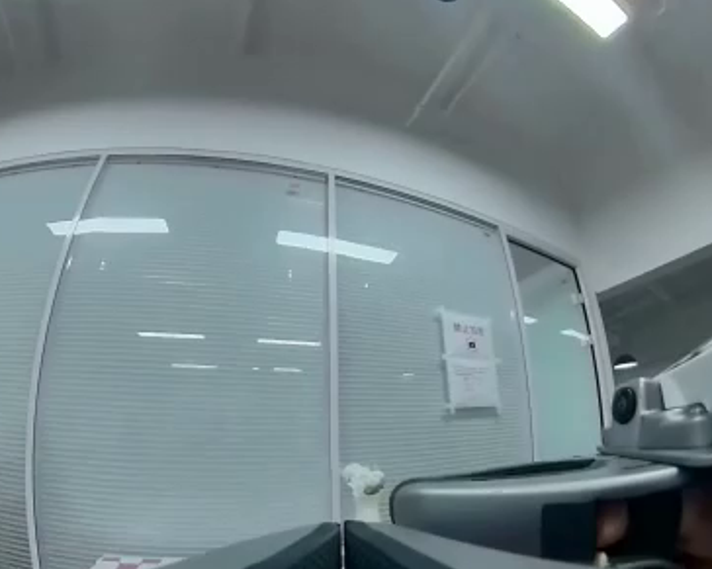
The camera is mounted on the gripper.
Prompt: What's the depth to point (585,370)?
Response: About 1.73 m

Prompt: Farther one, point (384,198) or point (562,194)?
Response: Point (562,194)

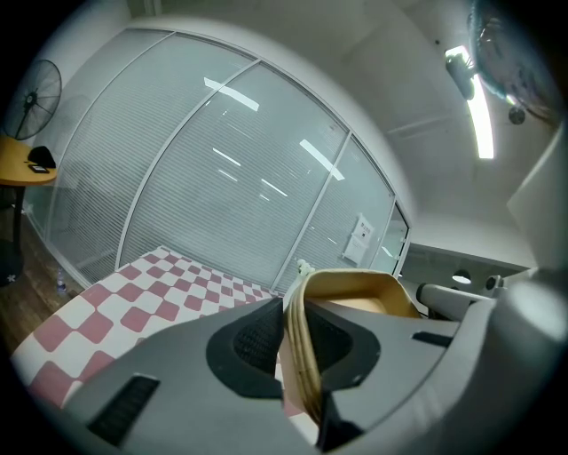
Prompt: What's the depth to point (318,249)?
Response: About 1.09 m

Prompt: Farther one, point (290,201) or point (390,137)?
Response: Point (390,137)

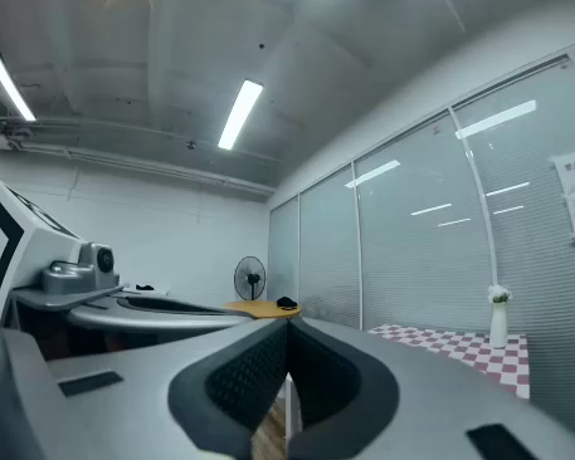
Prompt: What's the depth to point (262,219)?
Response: About 3.87 m

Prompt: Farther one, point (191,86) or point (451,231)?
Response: Point (191,86)

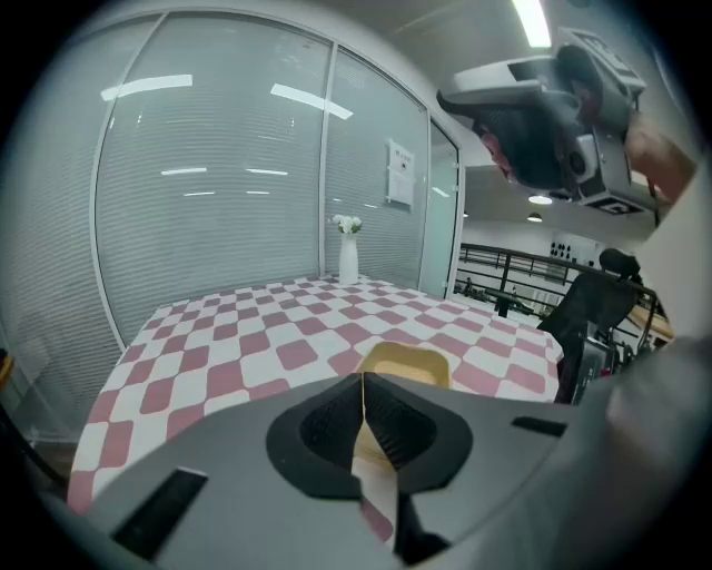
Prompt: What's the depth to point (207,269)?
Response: About 0.57 m

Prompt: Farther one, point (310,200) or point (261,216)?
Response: Point (310,200)

